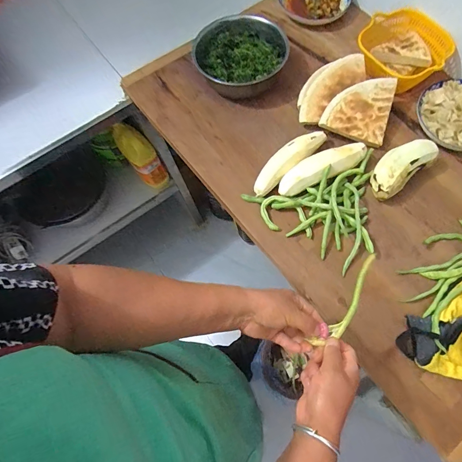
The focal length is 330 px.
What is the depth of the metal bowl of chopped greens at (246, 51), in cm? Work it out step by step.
Endpoints: (191, 55), (288, 55)
Physical size ≈ 21.6 cm
Apparent size = 288 - 191 = 97 px
Depth = focal length · physical size / apparent size = 330 · 21.6 / 97 = 73.5 cm
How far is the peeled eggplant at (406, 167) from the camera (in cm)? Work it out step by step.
Endpoints: (373, 195), (434, 142)
Physical size ≈ 15.1 cm
Apparent size = √((434 - 373)² + (195 - 142)²) = 81 px
Depth = focal length · physical size / apparent size = 330 · 15.1 / 81 = 61.5 cm
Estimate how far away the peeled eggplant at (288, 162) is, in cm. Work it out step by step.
Endpoints: (254, 193), (323, 131)
Physical size ≈ 18.4 cm
Apparent size = √((323 - 254)² + (193 - 131)²) = 93 px
Depth = focal length · physical size / apparent size = 330 · 18.4 / 93 = 65.3 cm
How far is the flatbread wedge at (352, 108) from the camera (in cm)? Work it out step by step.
Endpoints: (392, 77), (374, 148)
Physical size ≈ 14.7 cm
Apparent size = √((392 - 374)² + (148 - 77)²) = 73 px
Depth = focal length · physical size / apparent size = 330 · 14.7 / 73 = 66.5 cm
